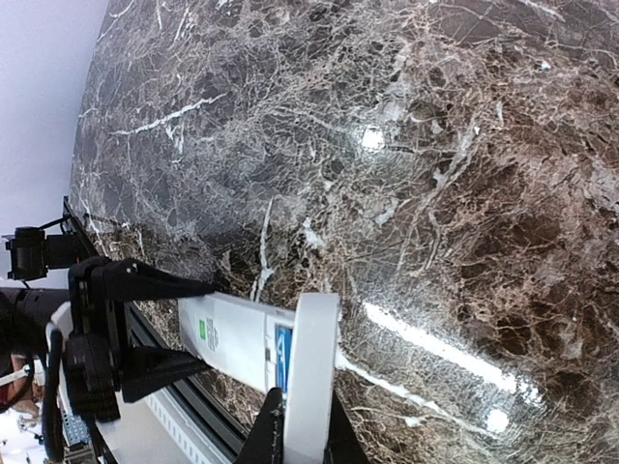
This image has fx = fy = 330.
distance the spot at column 259, row 245 and the battery cover @ column 311, row 366
14.7 cm
How far away does the battery cover @ column 311, row 366 sit from the point where this was shot?
7.0 cm
Which of the spot at column 522, row 72 or the spot at column 416, row 42 is the shorter distance from the camera?
the spot at column 522, row 72
Are the camera and the spot at column 327, row 251 separated by more than 40 cm?
nope
Let me know the depth of the spot at column 259, row 245.
21.2 cm
Depth reading at the spot at column 206, row 137?
24.7 cm
Let me know the depth of the spot at column 369, row 294.
16.3 cm
What's the depth to the spot at column 476, row 117?
12.5 cm
